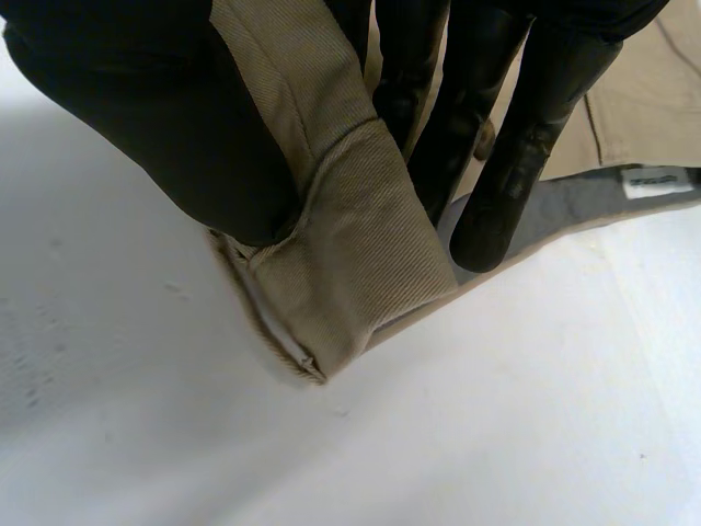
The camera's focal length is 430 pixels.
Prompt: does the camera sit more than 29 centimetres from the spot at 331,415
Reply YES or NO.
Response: NO

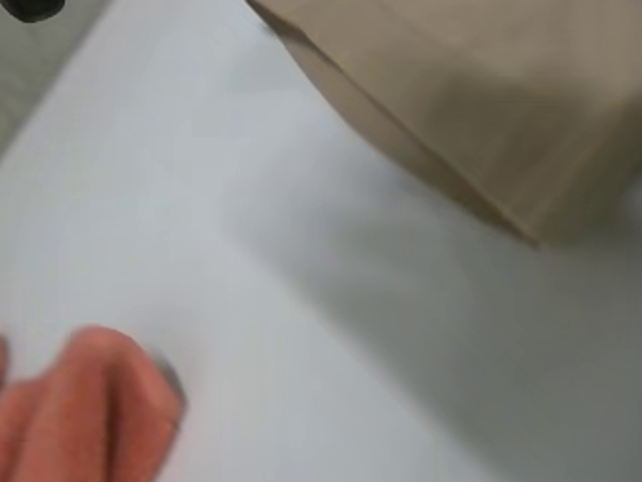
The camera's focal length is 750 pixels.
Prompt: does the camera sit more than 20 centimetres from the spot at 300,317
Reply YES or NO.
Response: YES

